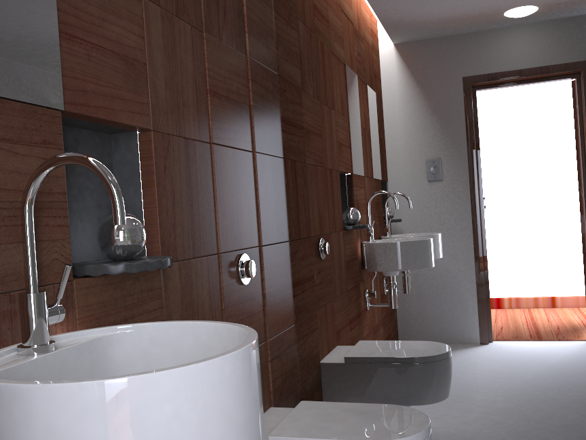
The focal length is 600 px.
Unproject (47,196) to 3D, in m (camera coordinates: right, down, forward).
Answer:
(-0.44, -0.04, 1.08)

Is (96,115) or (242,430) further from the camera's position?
(96,115)

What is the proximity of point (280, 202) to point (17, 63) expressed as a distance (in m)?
1.30

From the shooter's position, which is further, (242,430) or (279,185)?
(279,185)

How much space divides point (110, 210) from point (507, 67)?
1402 mm

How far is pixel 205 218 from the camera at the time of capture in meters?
1.66

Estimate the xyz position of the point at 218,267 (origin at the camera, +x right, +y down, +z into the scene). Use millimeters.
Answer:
(-214, 135, 1717)

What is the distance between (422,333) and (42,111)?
1.54 metres

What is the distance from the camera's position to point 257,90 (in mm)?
2076

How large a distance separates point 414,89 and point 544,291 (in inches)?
32.5

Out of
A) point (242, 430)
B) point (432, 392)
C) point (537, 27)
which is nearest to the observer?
point (242, 430)

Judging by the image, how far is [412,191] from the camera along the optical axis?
7.07ft

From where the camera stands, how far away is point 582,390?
2.00m

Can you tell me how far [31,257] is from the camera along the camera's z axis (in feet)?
3.12

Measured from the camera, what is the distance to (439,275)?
213 cm

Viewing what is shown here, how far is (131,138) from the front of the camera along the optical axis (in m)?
1.45

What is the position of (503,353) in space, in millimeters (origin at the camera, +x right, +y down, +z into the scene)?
(725, 459, 2072)

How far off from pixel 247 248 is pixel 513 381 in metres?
1.02

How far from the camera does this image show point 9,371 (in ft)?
2.83

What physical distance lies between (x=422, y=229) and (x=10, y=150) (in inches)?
58.6

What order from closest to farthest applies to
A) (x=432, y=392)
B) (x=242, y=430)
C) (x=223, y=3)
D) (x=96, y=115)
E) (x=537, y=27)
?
1. (x=242, y=430)
2. (x=96, y=115)
3. (x=223, y=3)
4. (x=537, y=27)
5. (x=432, y=392)

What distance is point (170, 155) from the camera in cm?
150
